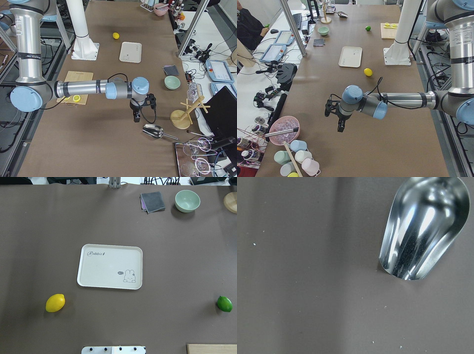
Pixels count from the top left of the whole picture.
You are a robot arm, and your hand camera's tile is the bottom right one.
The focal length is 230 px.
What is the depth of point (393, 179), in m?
0.33
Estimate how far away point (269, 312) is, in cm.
33.7
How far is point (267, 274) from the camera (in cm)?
33.7
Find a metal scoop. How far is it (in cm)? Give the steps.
Location: (424, 224)
Edges: (391, 208), (461, 229)
Size in pixels = sqrt((461 - 391)^2 + (229 - 208)^2) = 73 px
Real size: about 9.5 cm
Distance from the camera = focal length * real size / size in pixels = 230 * 9.5 / 73 = 29.9 cm
